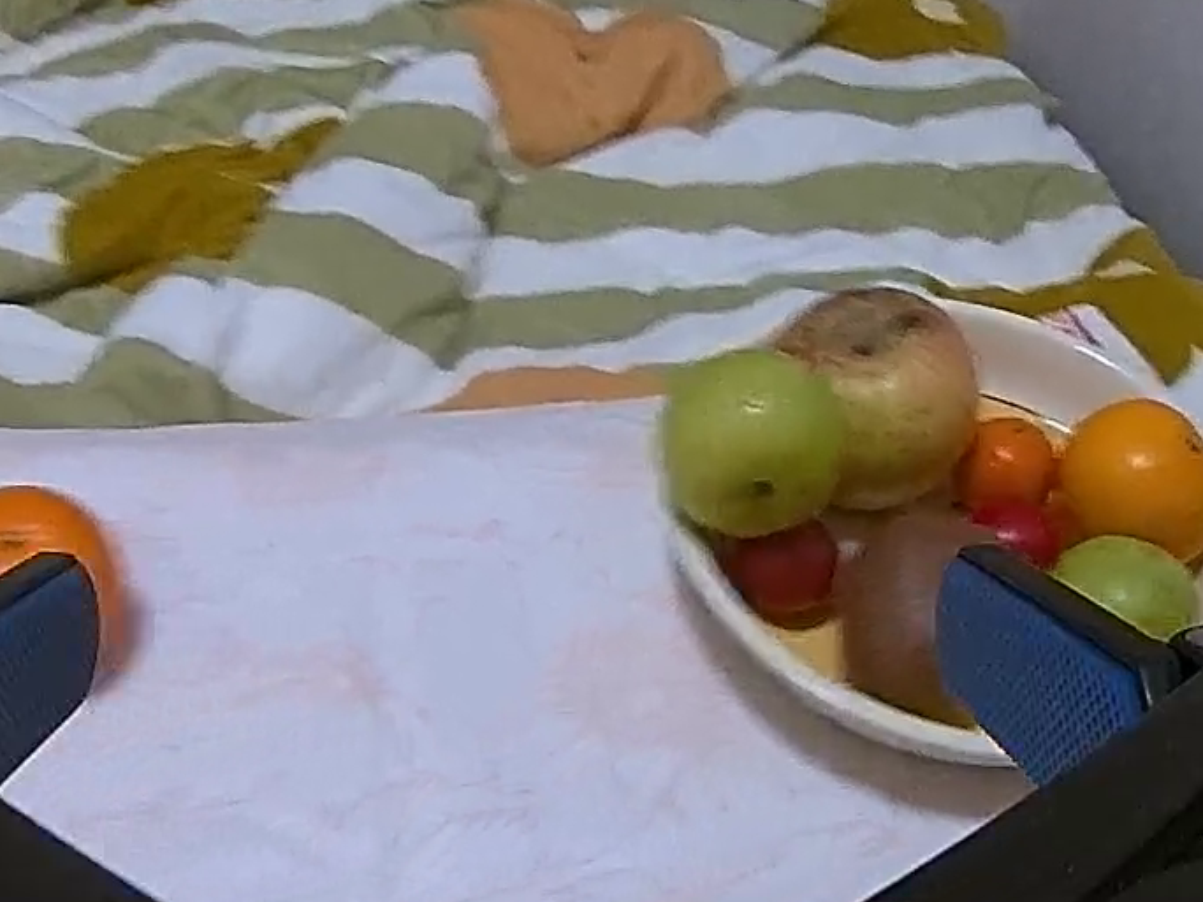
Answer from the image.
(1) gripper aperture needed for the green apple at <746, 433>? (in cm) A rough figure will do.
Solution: approx. 5 centimetres
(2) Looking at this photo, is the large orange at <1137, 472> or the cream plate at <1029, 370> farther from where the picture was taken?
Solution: the cream plate
